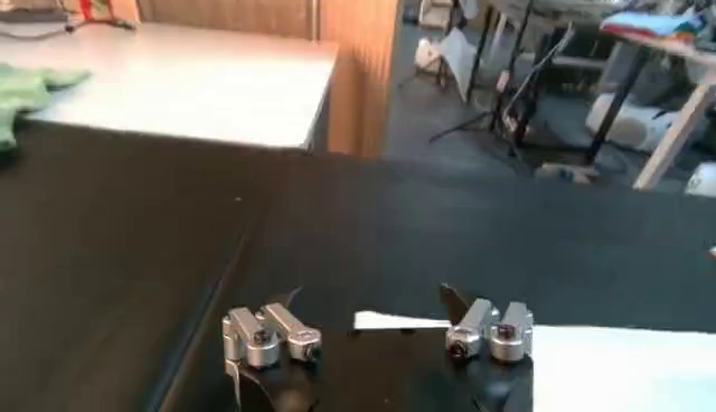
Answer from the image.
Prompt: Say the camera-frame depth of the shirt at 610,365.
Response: about 25.6 cm

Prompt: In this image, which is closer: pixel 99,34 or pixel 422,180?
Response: pixel 422,180

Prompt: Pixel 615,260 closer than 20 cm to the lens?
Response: no

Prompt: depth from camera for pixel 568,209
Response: about 40.6 cm

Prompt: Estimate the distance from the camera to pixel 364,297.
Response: about 28.4 cm

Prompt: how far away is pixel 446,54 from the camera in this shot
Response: about 290.9 cm

